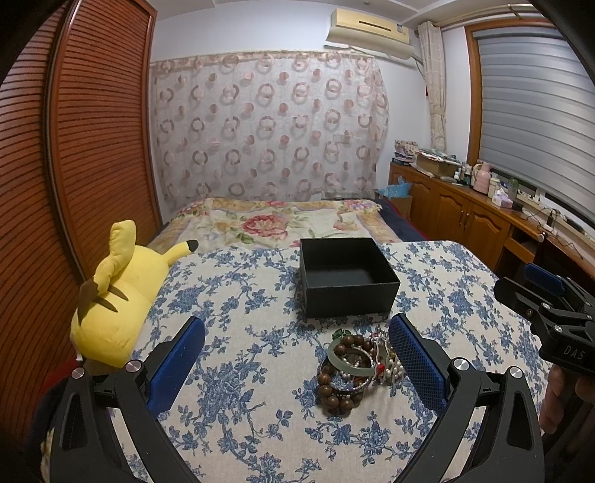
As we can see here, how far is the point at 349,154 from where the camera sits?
2084 millimetres

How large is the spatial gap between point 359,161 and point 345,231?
1.279m

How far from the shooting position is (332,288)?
11.02 inches

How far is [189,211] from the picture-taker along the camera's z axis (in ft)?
4.274

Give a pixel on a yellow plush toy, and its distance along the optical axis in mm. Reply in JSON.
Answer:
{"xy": [115, 301], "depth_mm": 425}

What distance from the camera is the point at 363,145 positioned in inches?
80.31

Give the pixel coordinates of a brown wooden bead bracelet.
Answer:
(335, 394)

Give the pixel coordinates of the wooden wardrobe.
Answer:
[56, 167]

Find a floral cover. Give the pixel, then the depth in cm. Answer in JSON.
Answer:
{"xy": [275, 223], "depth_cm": 127.9}

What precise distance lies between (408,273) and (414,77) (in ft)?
8.386

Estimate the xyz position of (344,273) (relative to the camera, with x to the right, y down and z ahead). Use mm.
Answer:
(84, 37, 398)

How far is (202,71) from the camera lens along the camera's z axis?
1.480 meters

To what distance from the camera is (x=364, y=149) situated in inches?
81.08

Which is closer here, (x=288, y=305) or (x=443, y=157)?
(x=288, y=305)

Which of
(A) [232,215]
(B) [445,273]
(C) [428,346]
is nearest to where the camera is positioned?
(C) [428,346]

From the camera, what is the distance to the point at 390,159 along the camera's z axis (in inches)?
86.23

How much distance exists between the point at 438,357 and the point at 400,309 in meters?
0.274

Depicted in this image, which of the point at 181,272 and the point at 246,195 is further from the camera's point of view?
the point at 246,195

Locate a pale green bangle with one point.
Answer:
[350,359]

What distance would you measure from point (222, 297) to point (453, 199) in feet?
5.643

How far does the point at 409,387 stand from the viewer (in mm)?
207

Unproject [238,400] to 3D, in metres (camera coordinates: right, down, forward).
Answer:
(-0.062, 0.157, 0.201)
